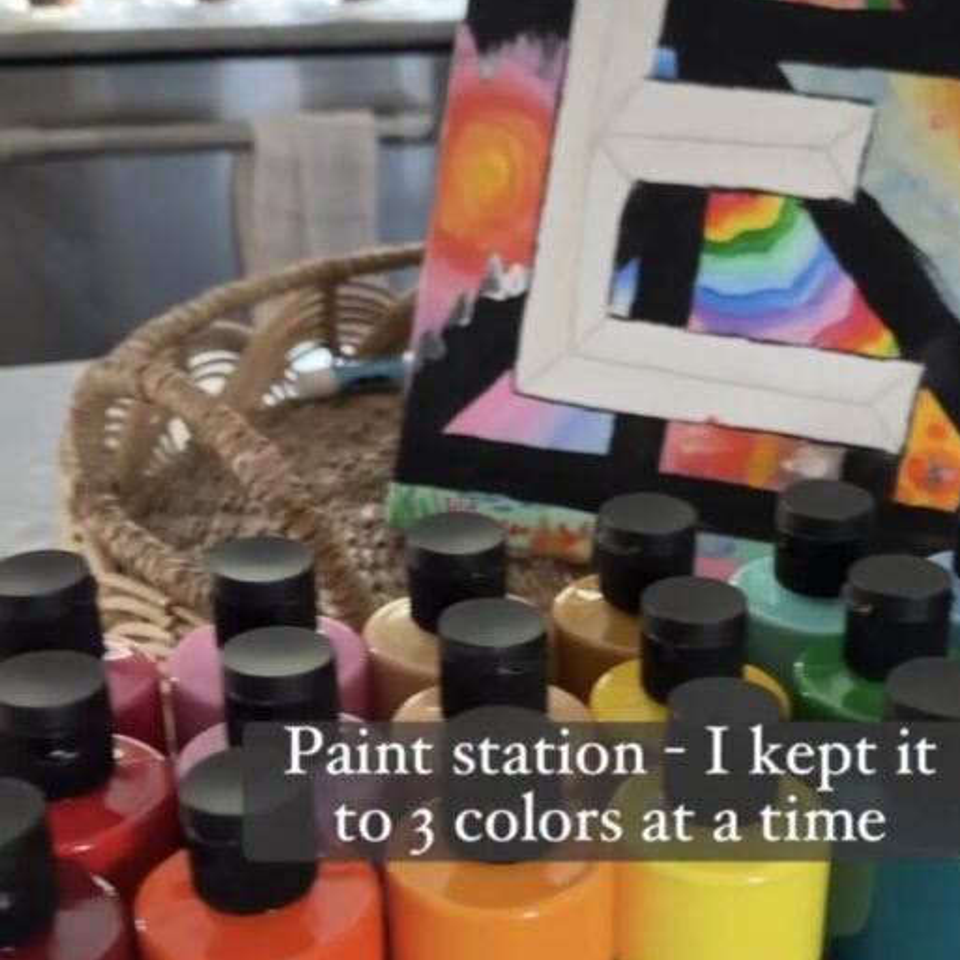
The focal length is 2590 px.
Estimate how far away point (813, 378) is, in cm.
101.0
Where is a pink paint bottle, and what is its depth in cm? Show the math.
Position in the image: (247, 605)
Opposite edges: (171, 698), (313, 581)
Size in pixels = sqrt((313 - 171)^2 + (698 - 581)^2) = 184 px
True size: about 5.2 cm
Depth = focal length * true size / size in pixels = 2590 * 5.2 / 184 = 73.2 cm
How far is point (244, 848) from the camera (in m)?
0.62
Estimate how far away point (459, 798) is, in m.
0.64
